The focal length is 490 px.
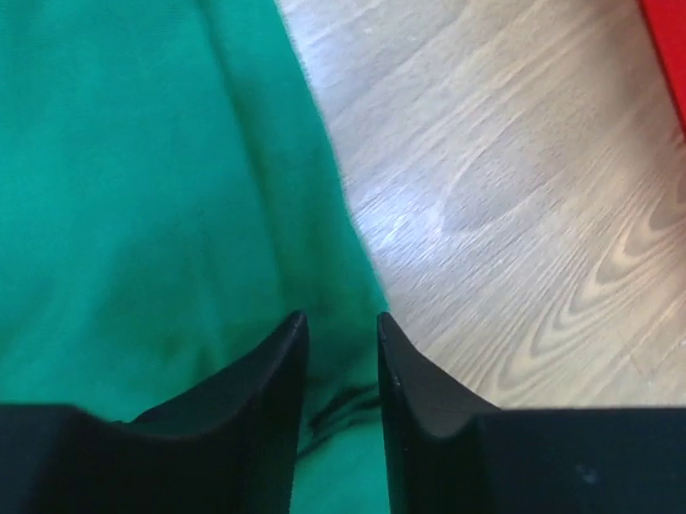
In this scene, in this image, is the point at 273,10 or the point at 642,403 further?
the point at 642,403

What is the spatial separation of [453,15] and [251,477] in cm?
16.1

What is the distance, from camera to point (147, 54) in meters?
0.132

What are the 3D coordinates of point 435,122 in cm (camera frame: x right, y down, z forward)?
(3.3, -4.7, 17.1)

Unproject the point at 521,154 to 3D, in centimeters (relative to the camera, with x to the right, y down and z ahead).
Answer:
(7.0, -4.0, 18.7)

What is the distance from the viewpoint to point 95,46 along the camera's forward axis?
0.127 m

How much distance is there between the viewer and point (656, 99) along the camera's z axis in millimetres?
216

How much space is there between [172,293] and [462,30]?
132 mm

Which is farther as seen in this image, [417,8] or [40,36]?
[417,8]

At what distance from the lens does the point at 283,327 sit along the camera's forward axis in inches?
5.05

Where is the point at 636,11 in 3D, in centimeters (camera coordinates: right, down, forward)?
(12.7, -10.6, 20.6)

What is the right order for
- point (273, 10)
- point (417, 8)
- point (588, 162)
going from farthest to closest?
point (588, 162) > point (417, 8) > point (273, 10)

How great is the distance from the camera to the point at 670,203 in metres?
0.226

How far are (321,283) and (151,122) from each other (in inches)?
2.63

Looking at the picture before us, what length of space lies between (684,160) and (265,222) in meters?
0.206

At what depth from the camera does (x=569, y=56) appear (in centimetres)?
19.3

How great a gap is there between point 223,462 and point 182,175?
9.6 centimetres

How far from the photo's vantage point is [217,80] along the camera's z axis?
14.1 centimetres

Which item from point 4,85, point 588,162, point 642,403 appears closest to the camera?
point 4,85

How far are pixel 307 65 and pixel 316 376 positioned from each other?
97mm

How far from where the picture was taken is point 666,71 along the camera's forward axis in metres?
0.216

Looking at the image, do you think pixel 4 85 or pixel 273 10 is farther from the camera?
pixel 273 10

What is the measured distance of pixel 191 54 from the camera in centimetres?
13.7
